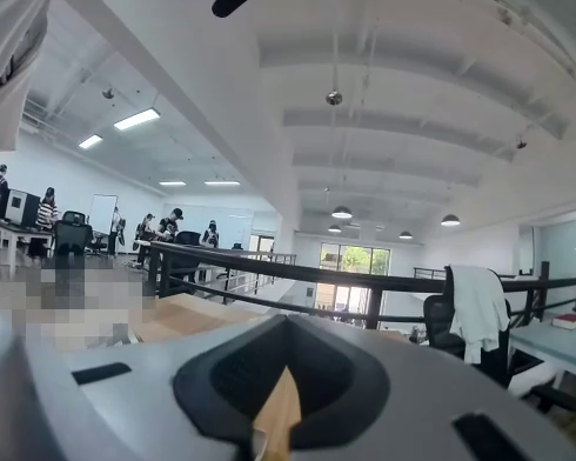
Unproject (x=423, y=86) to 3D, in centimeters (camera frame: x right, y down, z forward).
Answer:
(201.5, -212.8, 179.9)

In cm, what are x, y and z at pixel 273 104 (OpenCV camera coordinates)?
(-25.9, -226.1, 277.5)

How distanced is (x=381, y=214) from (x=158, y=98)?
6.915 metres

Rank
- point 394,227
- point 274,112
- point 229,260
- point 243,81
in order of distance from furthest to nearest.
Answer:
1. point 394,227
2. point 274,112
3. point 243,81
4. point 229,260

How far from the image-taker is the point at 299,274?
3.165 feet

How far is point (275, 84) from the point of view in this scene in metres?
2.353

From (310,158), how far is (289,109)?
1.740 metres

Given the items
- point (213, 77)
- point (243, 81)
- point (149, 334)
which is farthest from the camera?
point (243, 81)

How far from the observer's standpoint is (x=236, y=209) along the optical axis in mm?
5588

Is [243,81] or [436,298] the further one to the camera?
[243,81]

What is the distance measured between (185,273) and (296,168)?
14.206ft

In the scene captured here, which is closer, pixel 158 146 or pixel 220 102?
pixel 220 102

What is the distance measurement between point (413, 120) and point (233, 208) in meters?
5.296

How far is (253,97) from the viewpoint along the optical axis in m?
2.118

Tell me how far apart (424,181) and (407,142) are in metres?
1.753

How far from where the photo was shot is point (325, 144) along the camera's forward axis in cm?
389.5

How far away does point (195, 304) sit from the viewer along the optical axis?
82.1 cm

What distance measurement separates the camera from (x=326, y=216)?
624.0 cm

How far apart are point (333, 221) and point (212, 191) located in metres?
4.330

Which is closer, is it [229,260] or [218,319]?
[218,319]

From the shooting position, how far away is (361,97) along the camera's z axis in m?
2.384

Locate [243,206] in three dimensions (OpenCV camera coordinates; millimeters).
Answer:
(-1443, -791, 5680)

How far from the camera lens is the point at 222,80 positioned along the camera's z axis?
144.2cm
